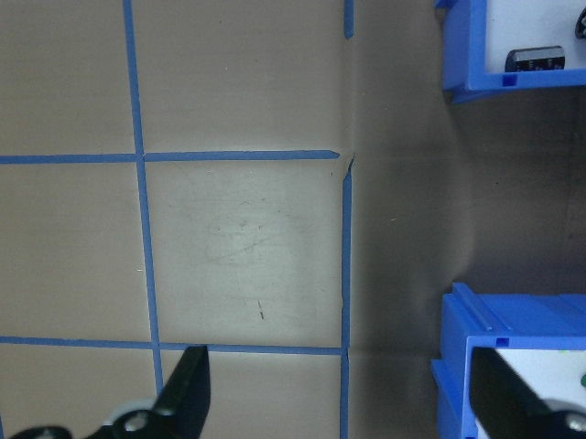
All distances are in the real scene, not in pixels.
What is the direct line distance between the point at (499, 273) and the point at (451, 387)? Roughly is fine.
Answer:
0.14 metres
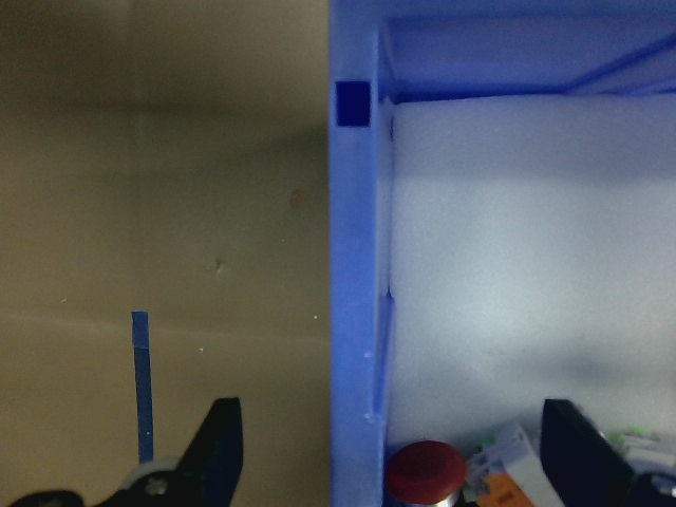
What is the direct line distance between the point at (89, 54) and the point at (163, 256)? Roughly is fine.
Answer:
0.11 metres
